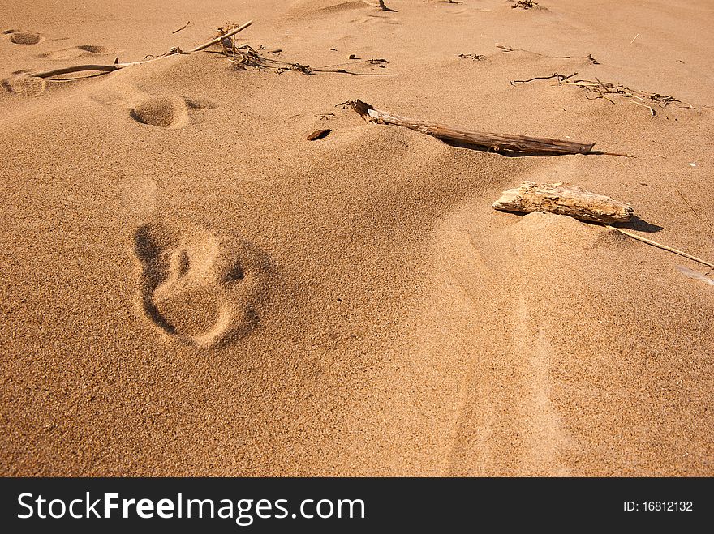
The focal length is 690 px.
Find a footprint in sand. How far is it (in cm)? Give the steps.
Position in the image: (200, 284)
Opposite edges: (134, 247), (259, 318)
Span in pixels = sqrt((259 - 134)^2 + (318 - 247)^2) = 144 px
True span: about 20.3 cm
Depth = focal length * true span / span in pixels = 690 * 20.3 / 144 = 97.3 cm
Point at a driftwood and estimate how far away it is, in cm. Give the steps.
Position in the image: (479, 137)
Opposite edges: (352, 108), (622, 154)
Span in pixels = sqrt((622 - 352)^2 + (154 - 108)^2) = 274 px
True span: about 51.4 cm
Depth = focal length * true span / span in pixels = 690 * 51.4 / 274 = 129.4 cm
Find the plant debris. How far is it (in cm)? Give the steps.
Position in the image: (625, 92)
Opposite edges: (558, 83), (693, 107)
Span in pixels = sqrt((693 - 558)^2 + (107 - 83)^2) = 137 px
True span: about 30.8 cm
Depth = focal length * true span / span in pixels = 690 * 30.8 / 137 = 155.1 cm
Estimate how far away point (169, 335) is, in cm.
92.7
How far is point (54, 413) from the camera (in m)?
0.854
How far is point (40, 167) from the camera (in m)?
1.117
